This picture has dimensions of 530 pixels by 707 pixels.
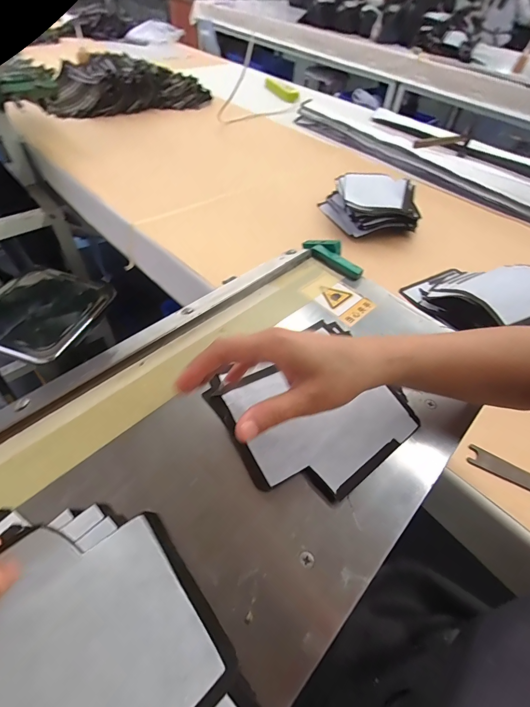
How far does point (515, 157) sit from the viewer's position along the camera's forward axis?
113.8cm

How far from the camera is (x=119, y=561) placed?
222 mm

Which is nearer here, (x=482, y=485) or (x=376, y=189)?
(x=482, y=485)

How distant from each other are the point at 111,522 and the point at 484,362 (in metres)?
0.322

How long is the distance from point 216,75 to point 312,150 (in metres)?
0.494

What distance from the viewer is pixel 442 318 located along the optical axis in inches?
24.39

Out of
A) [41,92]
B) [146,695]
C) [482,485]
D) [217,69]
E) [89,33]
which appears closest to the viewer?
[146,695]

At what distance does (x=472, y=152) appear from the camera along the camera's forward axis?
1211 mm

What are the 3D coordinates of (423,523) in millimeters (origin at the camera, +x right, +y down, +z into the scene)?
(218, 233, 474)

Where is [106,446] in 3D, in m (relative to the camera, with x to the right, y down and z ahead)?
(-0.133, 0.077, 0.292)

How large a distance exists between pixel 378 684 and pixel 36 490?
15.03 inches

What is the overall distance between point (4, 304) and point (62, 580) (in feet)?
3.205

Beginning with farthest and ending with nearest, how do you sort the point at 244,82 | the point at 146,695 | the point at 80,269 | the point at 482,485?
the point at 244,82 → the point at 80,269 → the point at 482,485 → the point at 146,695

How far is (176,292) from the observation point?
724mm

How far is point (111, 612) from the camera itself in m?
0.211

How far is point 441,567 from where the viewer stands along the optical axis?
0.452m

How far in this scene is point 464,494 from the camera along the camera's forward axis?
42.9 cm

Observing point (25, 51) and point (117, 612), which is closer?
point (117, 612)

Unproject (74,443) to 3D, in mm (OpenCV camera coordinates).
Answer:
(-164, 77, 300)

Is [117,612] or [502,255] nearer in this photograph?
[117,612]

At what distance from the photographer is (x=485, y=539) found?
1.414 ft

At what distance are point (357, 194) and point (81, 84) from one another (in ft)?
3.678

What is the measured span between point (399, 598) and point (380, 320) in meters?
0.351
